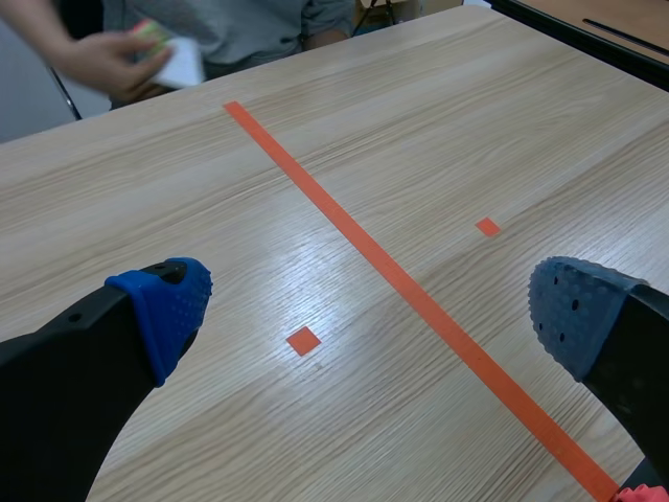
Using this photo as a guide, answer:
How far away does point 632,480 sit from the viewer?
274mm

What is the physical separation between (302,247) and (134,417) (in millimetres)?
193

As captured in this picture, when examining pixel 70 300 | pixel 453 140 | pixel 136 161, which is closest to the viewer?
pixel 70 300

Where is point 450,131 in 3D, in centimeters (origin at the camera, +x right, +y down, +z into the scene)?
(13.5, -15.5, 49.6)

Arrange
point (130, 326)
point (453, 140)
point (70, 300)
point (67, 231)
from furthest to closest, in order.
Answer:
point (453, 140)
point (67, 231)
point (70, 300)
point (130, 326)

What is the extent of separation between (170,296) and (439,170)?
0.41 metres

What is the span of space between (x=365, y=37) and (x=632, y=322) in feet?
2.16

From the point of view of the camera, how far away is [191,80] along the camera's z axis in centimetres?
54.7

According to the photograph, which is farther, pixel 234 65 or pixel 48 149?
pixel 234 65

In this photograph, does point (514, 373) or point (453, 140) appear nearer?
point (514, 373)

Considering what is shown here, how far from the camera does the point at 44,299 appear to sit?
0.34 meters

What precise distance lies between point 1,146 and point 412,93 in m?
0.49

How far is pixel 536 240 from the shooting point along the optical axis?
15.67 inches

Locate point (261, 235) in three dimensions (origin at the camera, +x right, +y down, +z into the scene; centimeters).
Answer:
(-7.3, -2.2, 39.3)

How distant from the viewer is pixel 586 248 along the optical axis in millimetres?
394

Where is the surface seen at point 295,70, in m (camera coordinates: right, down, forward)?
(-0.060, -0.262, 0.568)

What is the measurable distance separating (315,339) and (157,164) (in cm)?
27.2

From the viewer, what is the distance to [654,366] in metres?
0.08

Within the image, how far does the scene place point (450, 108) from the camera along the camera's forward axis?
524 millimetres

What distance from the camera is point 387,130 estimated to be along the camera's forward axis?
1.625 feet

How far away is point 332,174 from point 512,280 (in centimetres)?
21.2

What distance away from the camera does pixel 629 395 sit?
0.08 metres
